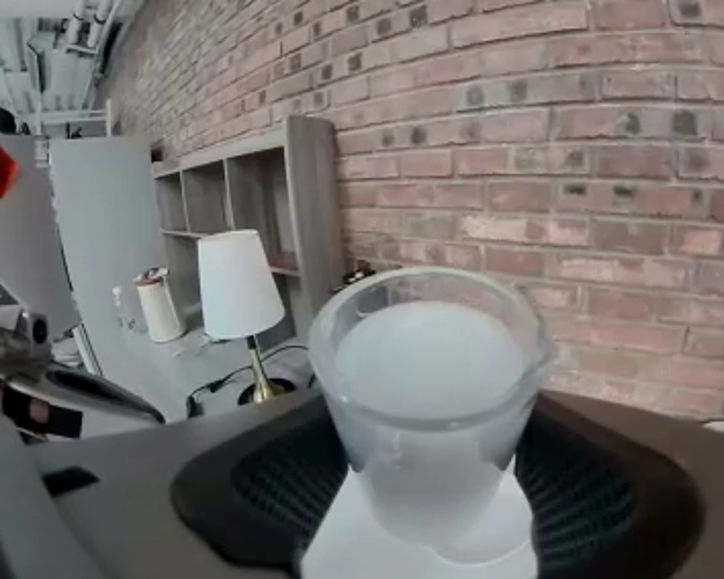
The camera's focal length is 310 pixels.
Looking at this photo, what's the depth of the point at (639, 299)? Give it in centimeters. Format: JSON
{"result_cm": 37.8}
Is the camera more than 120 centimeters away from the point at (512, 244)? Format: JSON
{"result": false}
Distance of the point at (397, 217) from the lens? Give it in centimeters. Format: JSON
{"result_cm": 63.1}
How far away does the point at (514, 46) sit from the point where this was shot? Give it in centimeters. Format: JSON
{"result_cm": 36.5}
